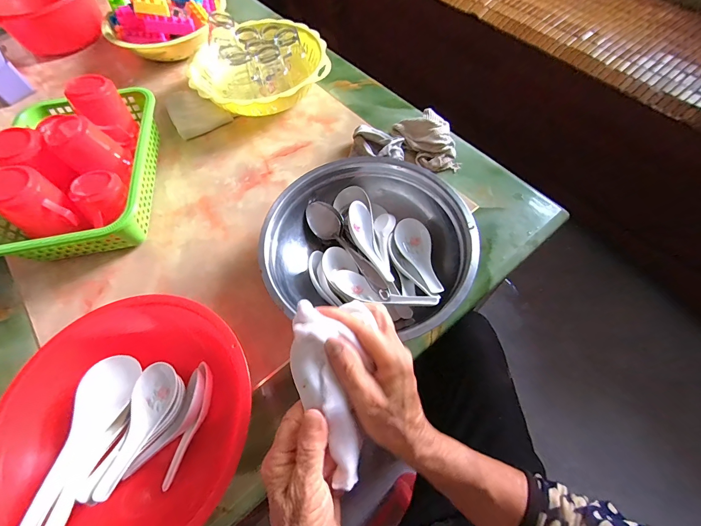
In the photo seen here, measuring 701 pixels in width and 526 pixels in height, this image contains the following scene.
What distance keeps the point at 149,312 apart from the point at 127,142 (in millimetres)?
302

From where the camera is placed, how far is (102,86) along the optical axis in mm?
492

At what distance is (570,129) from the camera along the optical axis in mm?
880

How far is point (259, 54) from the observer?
0.562m

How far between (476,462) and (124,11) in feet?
3.016

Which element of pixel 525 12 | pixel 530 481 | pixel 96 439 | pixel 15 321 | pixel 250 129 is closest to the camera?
pixel 530 481

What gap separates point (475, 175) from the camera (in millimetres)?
525

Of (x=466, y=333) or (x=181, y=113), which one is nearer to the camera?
(x=466, y=333)

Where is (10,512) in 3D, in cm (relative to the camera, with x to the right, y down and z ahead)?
(-30.9, 22.7, 29.8)

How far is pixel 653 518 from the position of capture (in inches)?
33.69

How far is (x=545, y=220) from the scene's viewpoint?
0.474 metres

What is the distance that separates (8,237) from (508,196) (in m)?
0.728

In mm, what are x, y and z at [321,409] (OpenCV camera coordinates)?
(-23, 112, 253)

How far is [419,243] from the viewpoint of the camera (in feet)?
1.487

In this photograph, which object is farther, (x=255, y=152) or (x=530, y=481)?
(x=255, y=152)

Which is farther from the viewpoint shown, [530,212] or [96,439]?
[530,212]

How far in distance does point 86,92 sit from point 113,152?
92mm

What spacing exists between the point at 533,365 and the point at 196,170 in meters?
0.937

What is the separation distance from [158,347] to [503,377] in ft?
1.477

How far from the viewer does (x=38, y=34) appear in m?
0.728

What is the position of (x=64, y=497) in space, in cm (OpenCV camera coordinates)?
(-26.1, 21.4, 30.0)

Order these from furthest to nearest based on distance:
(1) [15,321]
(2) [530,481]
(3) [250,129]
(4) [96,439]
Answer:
(3) [250,129] > (1) [15,321] > (4) [96,439] > (2) [530,481]

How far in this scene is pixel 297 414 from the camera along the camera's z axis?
26.1 cm
